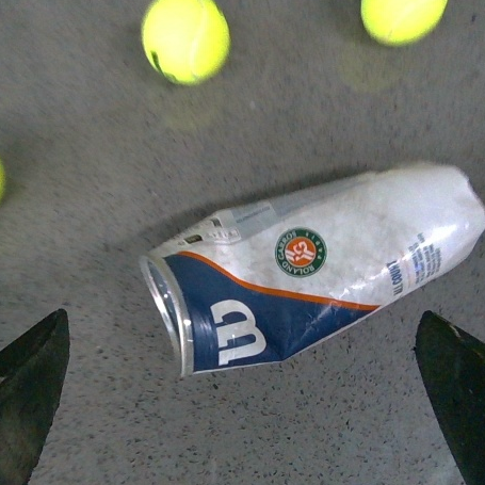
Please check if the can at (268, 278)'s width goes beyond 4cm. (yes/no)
Yes
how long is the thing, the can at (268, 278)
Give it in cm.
20.9cm
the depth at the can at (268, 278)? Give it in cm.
24.4cm
